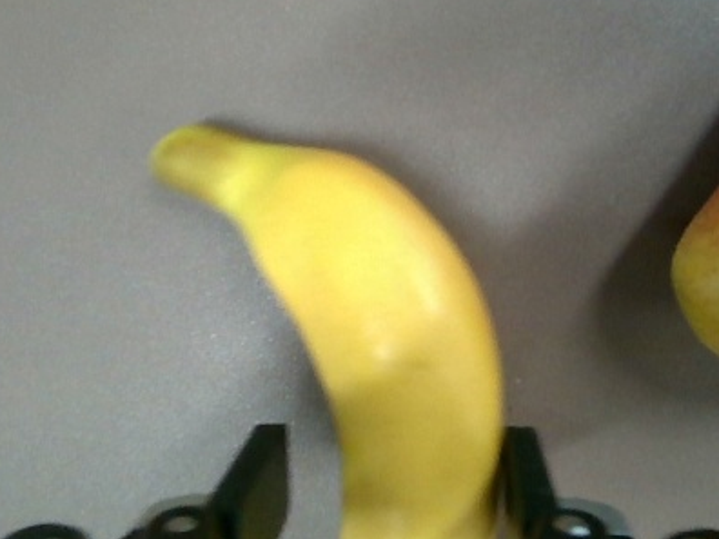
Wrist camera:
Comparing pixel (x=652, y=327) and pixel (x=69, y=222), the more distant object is pixel (x=69, y=222).
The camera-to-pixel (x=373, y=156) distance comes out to 0.174 m.
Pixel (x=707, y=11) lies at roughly 0.152 m from the camera.
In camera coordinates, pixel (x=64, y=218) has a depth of 0.193 m.
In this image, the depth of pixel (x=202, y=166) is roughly 0.169 m.
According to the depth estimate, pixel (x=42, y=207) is 0.193 m from the camera.
